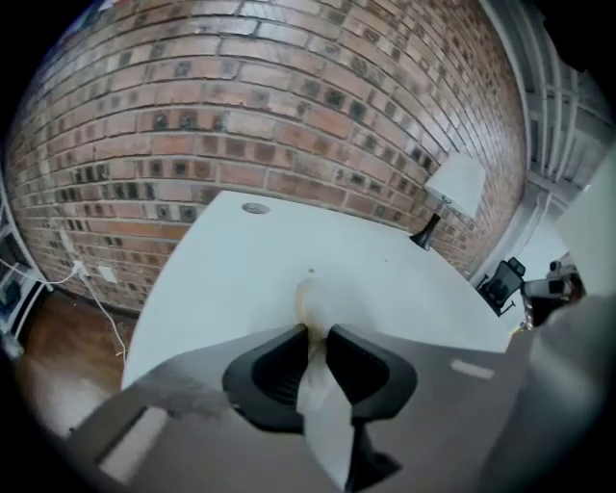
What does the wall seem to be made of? The wall seems to be made of brick.
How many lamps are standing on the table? One lamp
Depth to the surface at <382, 262>, please. About 27.4 centimetres
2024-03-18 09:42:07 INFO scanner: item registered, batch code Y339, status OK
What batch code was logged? The logged batch code is Y339.
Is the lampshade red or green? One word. White
How far off is the surface at <199, 143> from whoever took this picture? About 23.9 centimetres
